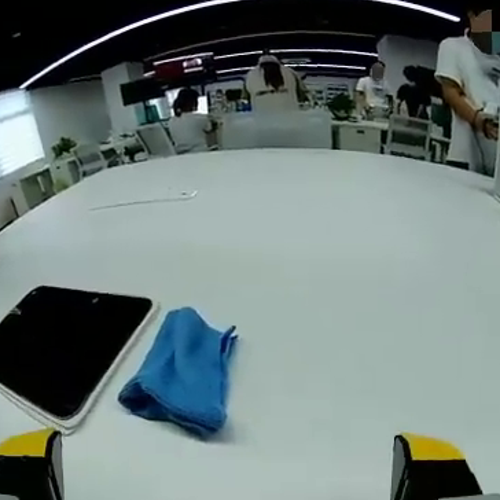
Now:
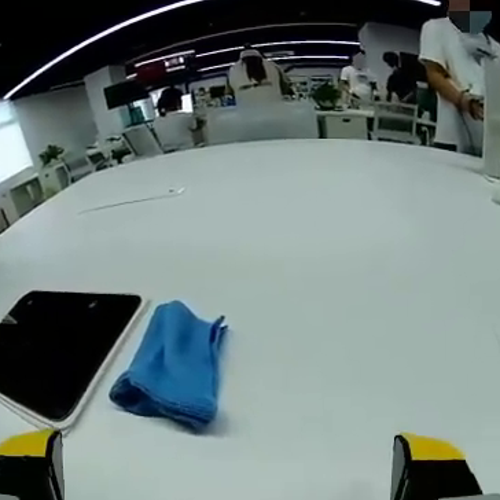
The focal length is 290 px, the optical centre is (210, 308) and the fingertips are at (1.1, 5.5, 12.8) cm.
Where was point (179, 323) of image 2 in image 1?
[190, 330]
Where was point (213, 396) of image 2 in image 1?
[221, 404]
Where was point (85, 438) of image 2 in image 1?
[91, 439]
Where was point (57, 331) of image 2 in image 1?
[65, 328]
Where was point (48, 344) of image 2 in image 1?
[56, 340]
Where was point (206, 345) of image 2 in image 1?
[217, 353]
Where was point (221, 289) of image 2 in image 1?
[232, 296]
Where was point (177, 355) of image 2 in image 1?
[187, 358]
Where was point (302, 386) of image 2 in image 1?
[308, 398]
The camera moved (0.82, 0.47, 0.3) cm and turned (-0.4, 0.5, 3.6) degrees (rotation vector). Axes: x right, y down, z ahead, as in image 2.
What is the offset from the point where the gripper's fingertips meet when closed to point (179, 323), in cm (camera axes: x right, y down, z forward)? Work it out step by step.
Match in image 1: (190, 330)
Lens distortion: small
Without the rotation = (190, 330) rotated by (0.4, -0.5, -3.6) degrees = (189, 329)
Shift in x = 189 − 179 = 10 px
Pixels from centre = 189 − 210 = -21 px
Depth = (focal length × move right − pixels from centre × move ahead) / shift = (290 × 0.82 − (-21) × 0.3) / 10 = (237.8 − (-6.3)) / 10 = 244.1 / 10 = 24.4 cm
Right of the camera = (x − centre x) × depth / focal length = (179 − 210) × 24.4 / 290 = -2.6 cm
Down from the camera = (y − centre y) × depth / focal length = (323 − 308) × 24.4 / 290 = 1.3 cm
Offset = (right, down, depth) − fingertips = (-2.6, 1.3, 24.4) − (1.1, 5.5, 12.8) = (-3.7, -4.2, 11.6) cm
Would closing now pinch that exact spot? no
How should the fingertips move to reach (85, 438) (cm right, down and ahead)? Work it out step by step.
Match in image 1: (91, 439)
Lens distortion: too large to triangulate
Estimated depth ≈ 18.6 cm
Right of the camera ≈ -9.3 cm
Down from the camera ≈ 9.7 cm
Offset = (right, down, depth) − fingertips = (-9.3, 9.7, 18.6) − (1.1, 5.5, 12.8) = (-10.4, 4.2, 5.8) cm
Would closing now pinch that exact spot? no
